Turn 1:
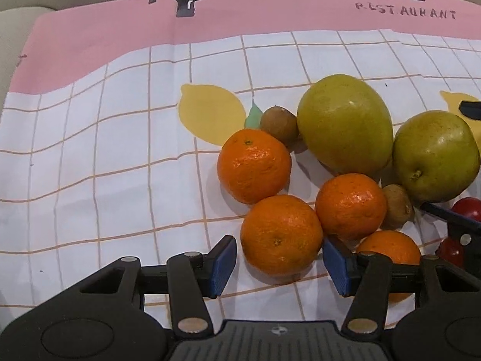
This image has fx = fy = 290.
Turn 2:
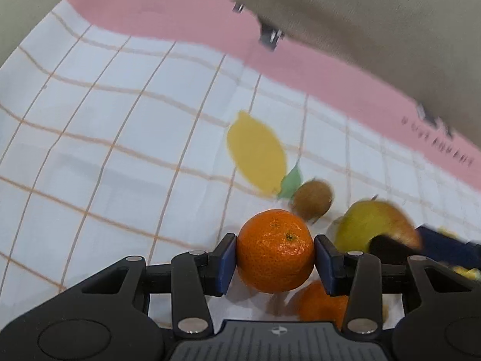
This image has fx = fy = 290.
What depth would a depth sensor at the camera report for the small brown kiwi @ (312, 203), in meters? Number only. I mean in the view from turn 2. 0.194
